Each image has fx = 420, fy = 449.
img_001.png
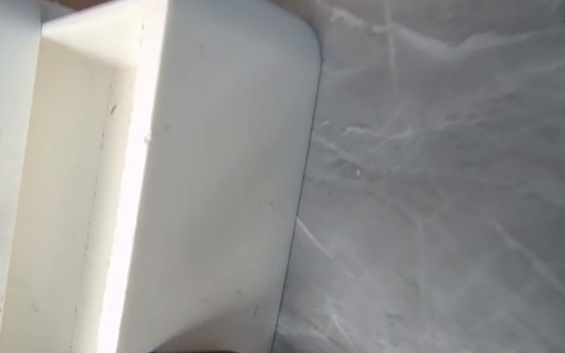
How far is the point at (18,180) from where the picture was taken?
20.9cm
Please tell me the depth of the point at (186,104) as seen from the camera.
13.9cm
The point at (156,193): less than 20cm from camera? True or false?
true
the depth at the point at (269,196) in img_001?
17.1cm
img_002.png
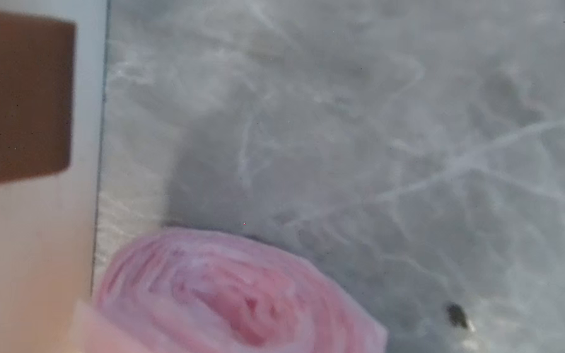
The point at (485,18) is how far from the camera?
7.8cm
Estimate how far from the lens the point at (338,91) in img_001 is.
17.4cm
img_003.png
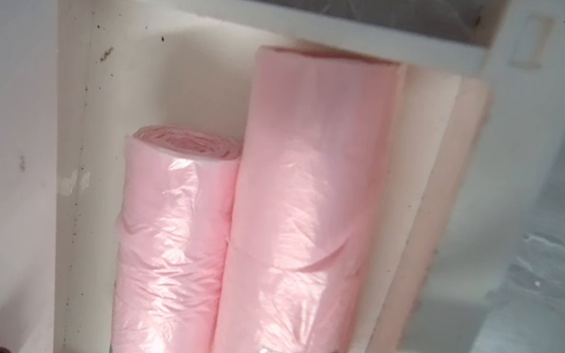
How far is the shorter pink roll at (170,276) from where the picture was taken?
15.5cm
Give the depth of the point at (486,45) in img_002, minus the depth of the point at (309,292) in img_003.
-6.1cm
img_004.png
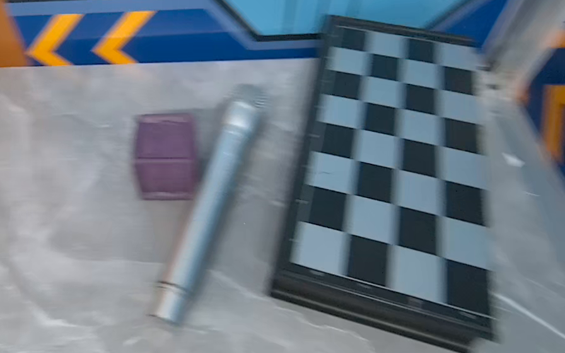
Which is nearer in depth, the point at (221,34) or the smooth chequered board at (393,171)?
the smooth chequered board at (393,171)
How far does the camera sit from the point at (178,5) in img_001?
13.3cm
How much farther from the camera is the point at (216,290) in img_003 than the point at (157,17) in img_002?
8.4cm
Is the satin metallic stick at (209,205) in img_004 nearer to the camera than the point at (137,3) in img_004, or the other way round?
the satin metallic stick at (209,205) in img_004
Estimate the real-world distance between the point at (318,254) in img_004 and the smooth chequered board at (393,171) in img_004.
10.6cm
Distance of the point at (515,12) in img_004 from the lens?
54.3cm
